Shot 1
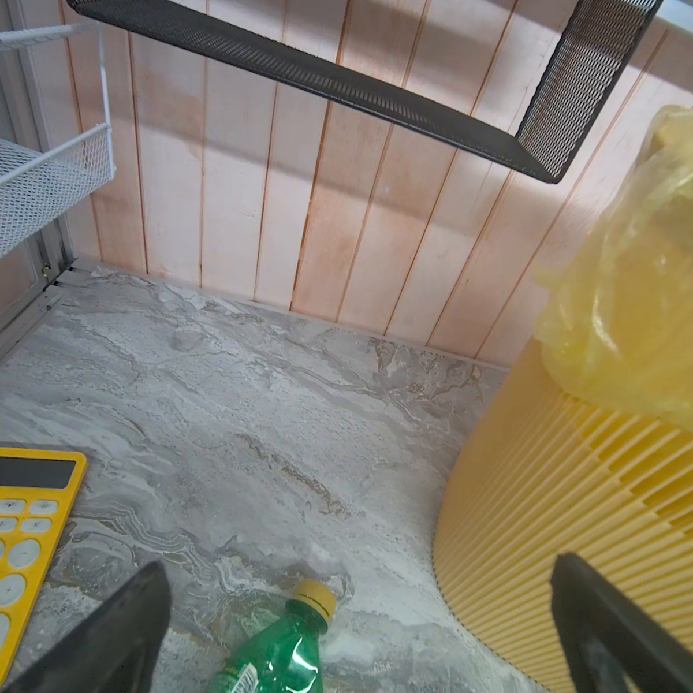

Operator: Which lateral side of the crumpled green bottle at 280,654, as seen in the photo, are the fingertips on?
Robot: right
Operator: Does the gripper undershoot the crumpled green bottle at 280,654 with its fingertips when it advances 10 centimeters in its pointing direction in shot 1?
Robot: no
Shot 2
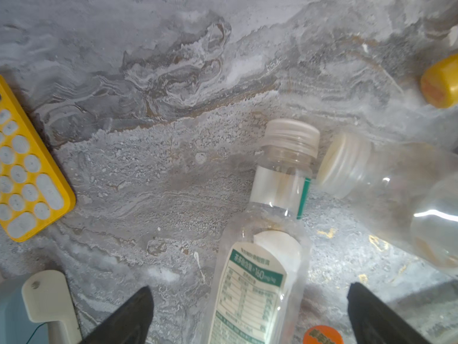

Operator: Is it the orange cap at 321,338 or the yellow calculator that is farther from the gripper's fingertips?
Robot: the yellow calculator
